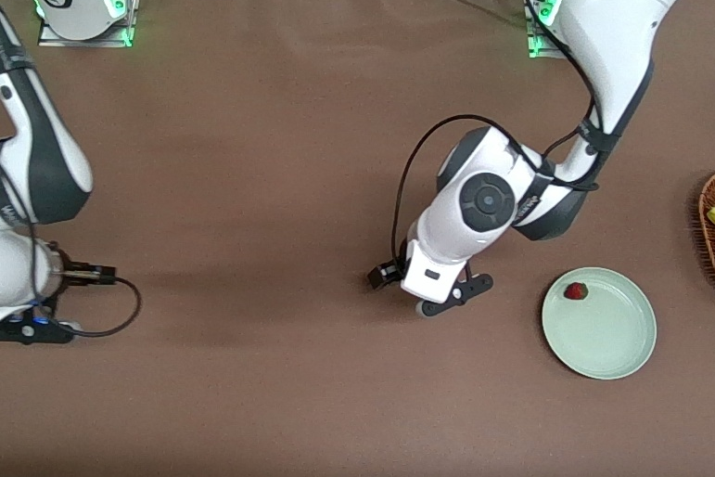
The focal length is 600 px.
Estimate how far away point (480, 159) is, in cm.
73.5
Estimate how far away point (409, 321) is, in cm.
107.0
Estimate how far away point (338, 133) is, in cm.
119.3
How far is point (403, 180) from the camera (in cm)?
116.5
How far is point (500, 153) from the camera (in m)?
0.74
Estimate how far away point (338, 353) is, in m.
1.05
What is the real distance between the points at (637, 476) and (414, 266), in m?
0.55
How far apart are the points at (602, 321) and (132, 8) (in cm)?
112.3
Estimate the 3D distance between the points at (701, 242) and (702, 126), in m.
0.25
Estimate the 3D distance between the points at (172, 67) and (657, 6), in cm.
90.6
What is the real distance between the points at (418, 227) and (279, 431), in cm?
43.6
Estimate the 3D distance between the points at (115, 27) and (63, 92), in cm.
18.5
